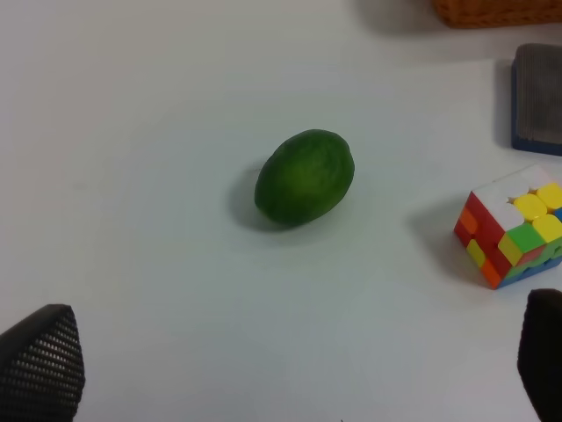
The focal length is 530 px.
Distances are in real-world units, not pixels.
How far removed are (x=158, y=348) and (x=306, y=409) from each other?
0.074 meters

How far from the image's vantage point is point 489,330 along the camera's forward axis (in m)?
0.250

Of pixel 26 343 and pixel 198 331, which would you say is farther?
pixel 198 331

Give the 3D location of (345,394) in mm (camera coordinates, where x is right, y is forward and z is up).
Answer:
(28, 243, -82)

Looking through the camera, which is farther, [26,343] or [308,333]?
[308,333]

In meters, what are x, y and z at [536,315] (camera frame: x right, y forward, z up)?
(0.053, 0.113, -0.022)

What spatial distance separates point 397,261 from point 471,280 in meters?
0.035

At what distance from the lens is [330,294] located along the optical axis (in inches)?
10.21

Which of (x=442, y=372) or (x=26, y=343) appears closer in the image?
(x=26, y=343)

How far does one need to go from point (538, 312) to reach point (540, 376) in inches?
0.53

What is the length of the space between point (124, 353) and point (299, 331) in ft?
0.274

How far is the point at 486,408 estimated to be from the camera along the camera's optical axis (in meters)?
0.239

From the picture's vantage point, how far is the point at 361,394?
0.243 metres

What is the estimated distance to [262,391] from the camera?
24.4 centimetres

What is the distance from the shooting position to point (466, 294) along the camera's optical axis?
0.840 feet

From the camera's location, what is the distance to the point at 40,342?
10.3 centimetres

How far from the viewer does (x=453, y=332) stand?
250 mm
